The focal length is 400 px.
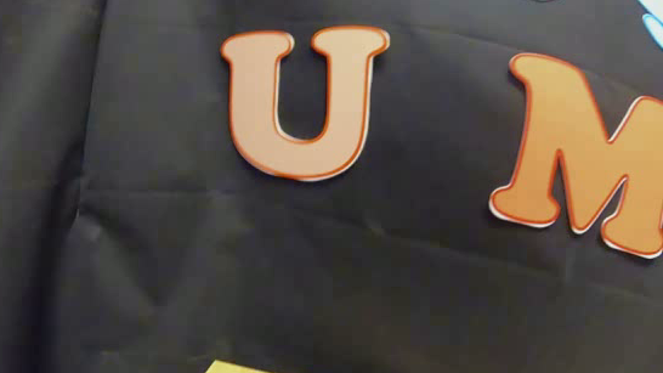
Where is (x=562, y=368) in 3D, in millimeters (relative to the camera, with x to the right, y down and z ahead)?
(492, 366, 604)

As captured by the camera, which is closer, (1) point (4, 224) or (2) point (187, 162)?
(1) point (4, 224)

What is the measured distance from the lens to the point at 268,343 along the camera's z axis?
679 millimetres

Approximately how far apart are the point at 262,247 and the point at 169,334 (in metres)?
0.308

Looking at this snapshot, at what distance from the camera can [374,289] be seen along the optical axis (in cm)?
64.6

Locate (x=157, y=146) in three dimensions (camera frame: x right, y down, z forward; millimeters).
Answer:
(-327, -99, 693)

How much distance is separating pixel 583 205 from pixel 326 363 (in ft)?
1.909

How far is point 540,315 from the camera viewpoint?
60.5 centimetres

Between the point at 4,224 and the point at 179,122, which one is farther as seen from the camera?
the point at 179,122

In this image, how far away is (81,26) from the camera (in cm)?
61.2

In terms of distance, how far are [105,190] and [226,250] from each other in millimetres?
291

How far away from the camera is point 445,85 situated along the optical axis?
0.623 metres

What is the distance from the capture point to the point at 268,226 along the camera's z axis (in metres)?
0.688

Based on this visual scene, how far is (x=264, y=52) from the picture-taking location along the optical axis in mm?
679

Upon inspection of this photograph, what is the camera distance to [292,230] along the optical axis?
677mm

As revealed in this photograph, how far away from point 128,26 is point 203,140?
331mm

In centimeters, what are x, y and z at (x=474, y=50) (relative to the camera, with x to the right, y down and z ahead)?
(25.3, -27.5, 61.0)

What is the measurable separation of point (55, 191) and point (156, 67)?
1.094 feet

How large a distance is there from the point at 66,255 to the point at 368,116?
63.9cm

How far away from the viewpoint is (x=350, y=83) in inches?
25.82

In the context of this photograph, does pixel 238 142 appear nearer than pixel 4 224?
No
